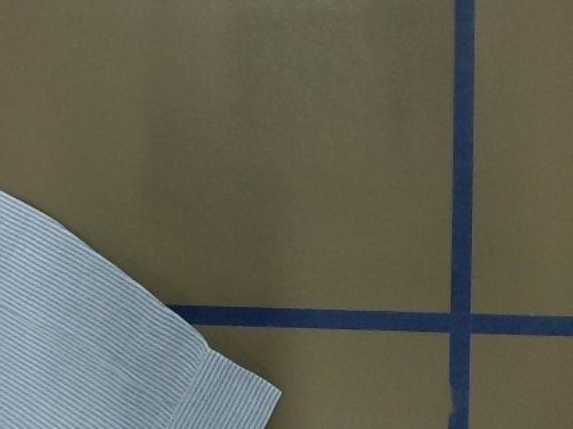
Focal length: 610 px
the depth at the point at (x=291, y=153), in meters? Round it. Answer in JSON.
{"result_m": 0.32}
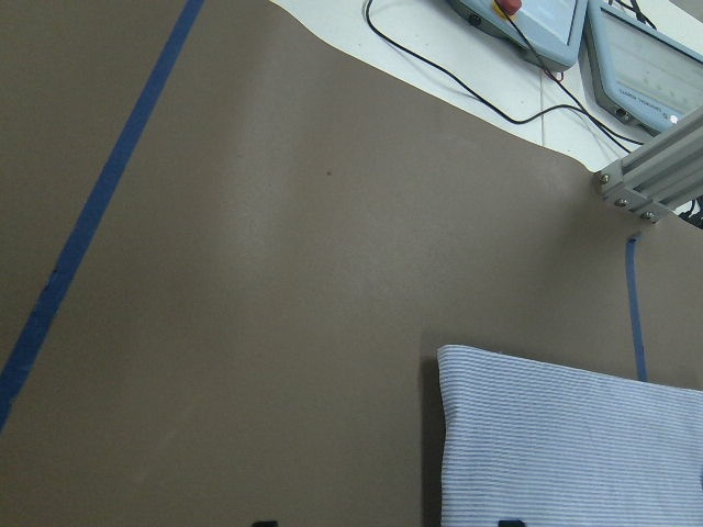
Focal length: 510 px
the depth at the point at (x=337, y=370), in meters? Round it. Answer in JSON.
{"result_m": 0.29}
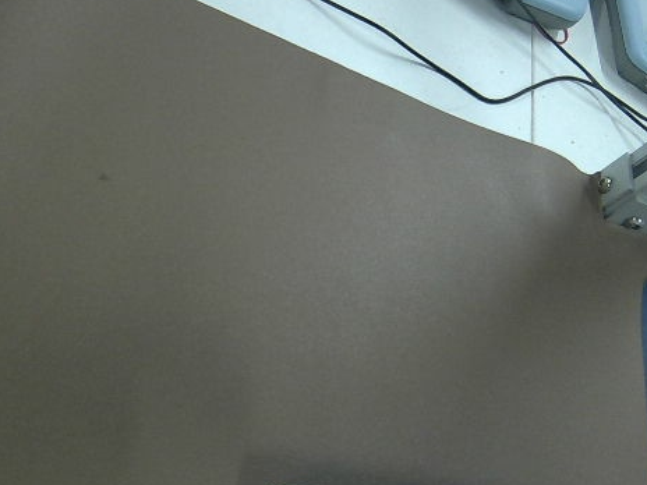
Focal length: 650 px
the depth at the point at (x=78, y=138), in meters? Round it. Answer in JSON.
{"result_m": 0.26}
